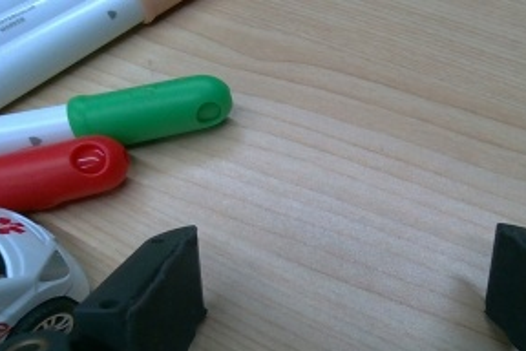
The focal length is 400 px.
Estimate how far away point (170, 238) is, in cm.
8.5
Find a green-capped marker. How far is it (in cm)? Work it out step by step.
Location: (137, 114)
Edges: (71, 126), (231, 98)
Size in pixels = √((231 - 71)² + (126 - 98)²) = 162 px
True size ≈ 4.8 cm
Depth = focal length · true size / size in pixels = 400 · 4.8 / 162 = 11.9 cm
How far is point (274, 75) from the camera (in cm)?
14.9
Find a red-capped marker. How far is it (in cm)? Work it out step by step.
Location: (26, 180)
Edges: (20, 150), (32, 209)
Size in pixels = √((32 - 20)² + (209 - 150)²) = 60 px
True size ≈ 1.7 cm
Depth = focal length · true size / size in pixels = 400 · 1.7 / 60 = 11.3 cm
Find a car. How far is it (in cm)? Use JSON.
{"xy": [4, 278], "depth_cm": 8.7}
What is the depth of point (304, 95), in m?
0.144
